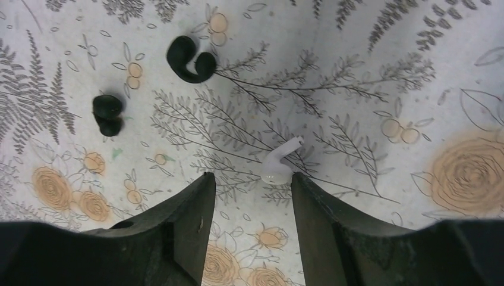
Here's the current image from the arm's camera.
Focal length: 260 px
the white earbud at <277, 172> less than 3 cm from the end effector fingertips Yep.
